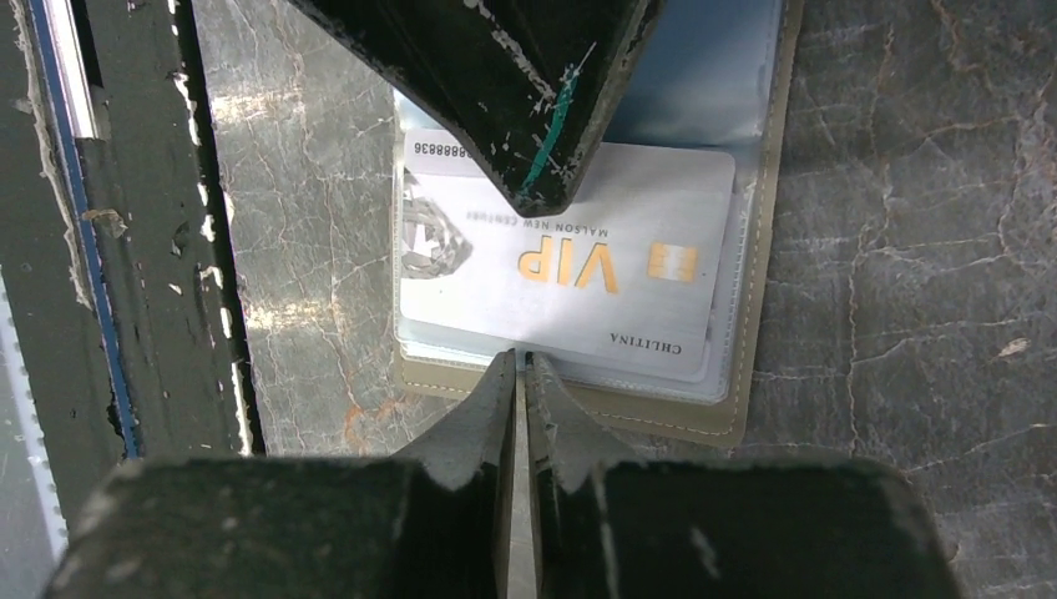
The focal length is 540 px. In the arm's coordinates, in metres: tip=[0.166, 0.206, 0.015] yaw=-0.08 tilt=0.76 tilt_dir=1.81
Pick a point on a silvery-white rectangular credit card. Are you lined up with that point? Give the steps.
Silvery-white rectangular credit card: at (623, 237)
Going straight down, the gripper lands at: (530, 352)
Offset right in the image ≈ 0.026 m
Offset up in the image ≈ 0.034 m
Image right, in the arm's axes = (cos(yaw), sin(yaw)) = (cos(-0.08), sin(-0.08)) = (0.997, -0.080)
Image up, in the arm's axes = (-sin(yaw), cos(yaw)) = (0.080, 0.997)
Move = offset right × image right + offset up × image up = 0.026 × (0.997, -0.080) + 0.034 × (0.080, 0.997) = (0.029, 0.032) m
New position = tip + move = (0.166, 0.206) + (0.029, 0.032) = (0.195, 0.238) m
Length of the move = √(0.029² + 0.032²) = 0.043 m
Lined up (within 0.02 m)? 0.043 ≥ 0.02, so no
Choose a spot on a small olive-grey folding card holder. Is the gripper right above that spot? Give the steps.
Small olive-grey folding card holder: at (755, 250)
Going straight down, the gripper lands at: (530, 352)
Offset right in the image ≈ 0.060 m
Offset up in the image ≈ 0.032 m
Image right, in the arm's axes = (cos(yaw), sin(yaw)) = (cos(-0.08), sin(-0.08)) = (0.997, -0.080)
Image up, in the arm's axes = (-sin(yaw), cos(yaw)) = (0.080, 0.997)
Move = offset right × image right + offset up × image up = 0.060 × (0.997, -0.080) + 0.032 × (0.080, 0.997) = (0.062, 0.027) m
New position = tip + move = (0.166, 0.206) + (0.062, 0.027) = (0.228, 0.233) m
Length of the move = √(0.062² + 0.027²) = 0.068 m
Lined up (within 0.02 m)? 0.068 ≥ 0.02, so no
